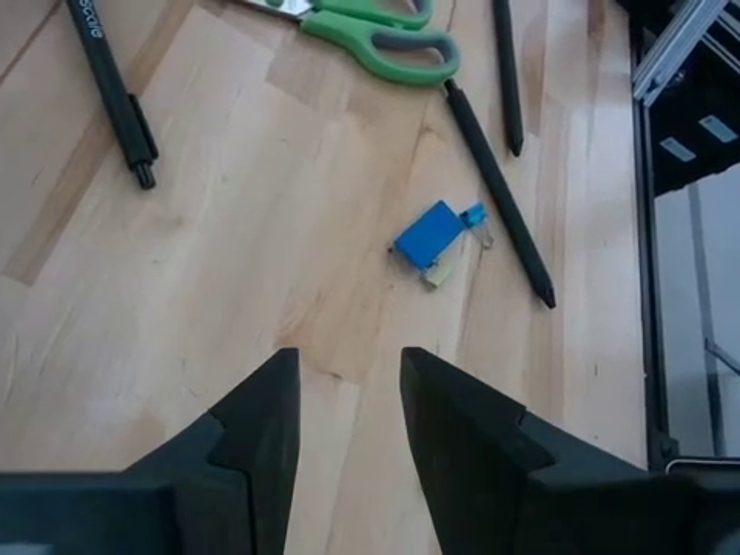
How far in front of the end effector tip, along its axis, is the scissors at (380,36)? Measure in cm. Leave out the unit. 21.0
Where do I need to move, side to side and up and down, to be pointing at the scissors at (380,36)? Measure in cm. right: 3.0, up: 9.0
